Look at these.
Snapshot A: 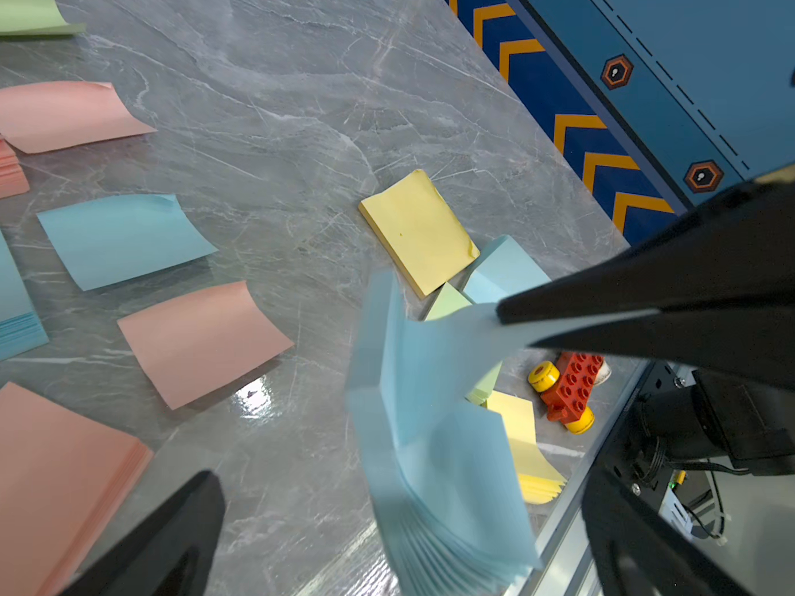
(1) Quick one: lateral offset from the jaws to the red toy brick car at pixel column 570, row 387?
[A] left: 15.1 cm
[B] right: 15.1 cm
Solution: B
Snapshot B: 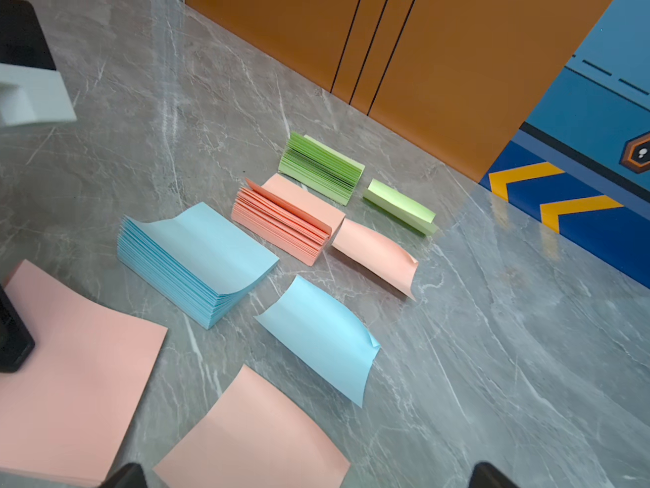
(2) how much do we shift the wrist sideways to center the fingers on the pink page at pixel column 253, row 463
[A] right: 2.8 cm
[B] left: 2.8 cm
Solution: B
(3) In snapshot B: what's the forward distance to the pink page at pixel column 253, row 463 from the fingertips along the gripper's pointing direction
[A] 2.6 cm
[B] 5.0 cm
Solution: B
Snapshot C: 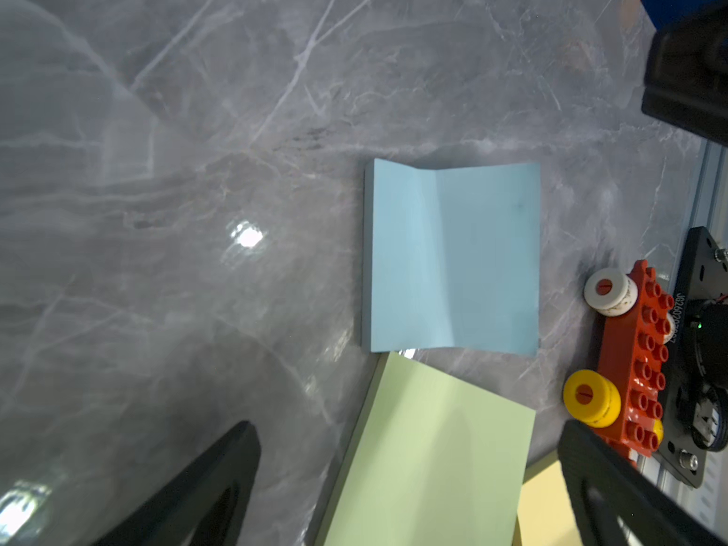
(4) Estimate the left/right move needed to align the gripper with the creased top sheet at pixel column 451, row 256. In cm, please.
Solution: right: 1.9 cm
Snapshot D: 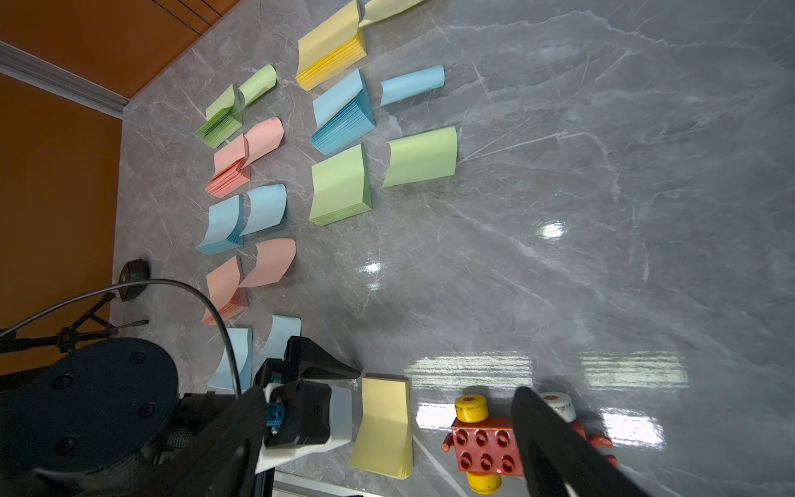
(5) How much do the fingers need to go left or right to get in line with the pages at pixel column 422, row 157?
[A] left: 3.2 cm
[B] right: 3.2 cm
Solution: B
